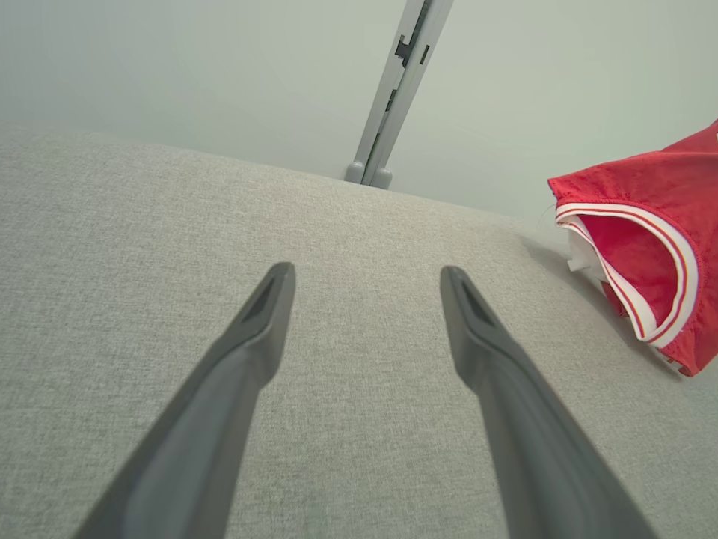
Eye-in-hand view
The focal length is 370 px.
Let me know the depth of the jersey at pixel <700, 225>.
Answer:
It's about 13.1 inches away.
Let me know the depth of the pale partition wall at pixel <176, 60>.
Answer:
It's about 24.0 inches away.
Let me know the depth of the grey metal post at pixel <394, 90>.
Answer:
It's about 28.6 inches away.
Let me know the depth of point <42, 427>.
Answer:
It's about 6.1 inches away.
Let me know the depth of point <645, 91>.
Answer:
It's about 31.9 inches away.
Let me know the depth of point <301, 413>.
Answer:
It's about 7.8 inches away.
